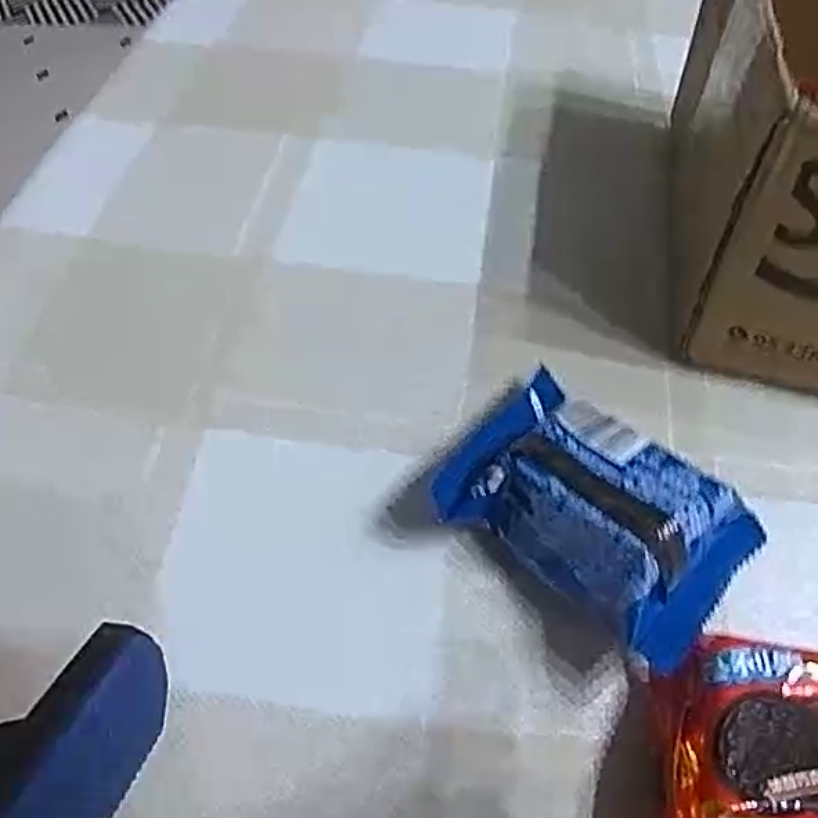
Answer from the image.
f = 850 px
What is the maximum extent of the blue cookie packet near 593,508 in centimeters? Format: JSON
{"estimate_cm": 8.4}

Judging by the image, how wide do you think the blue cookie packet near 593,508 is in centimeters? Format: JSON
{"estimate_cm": 5.1}

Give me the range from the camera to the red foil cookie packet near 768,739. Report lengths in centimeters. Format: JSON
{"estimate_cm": 19.1}

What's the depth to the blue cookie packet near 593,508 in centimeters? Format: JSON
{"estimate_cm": 21.9}

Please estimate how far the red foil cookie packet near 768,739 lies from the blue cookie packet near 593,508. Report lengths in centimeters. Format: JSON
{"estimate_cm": 7.5}

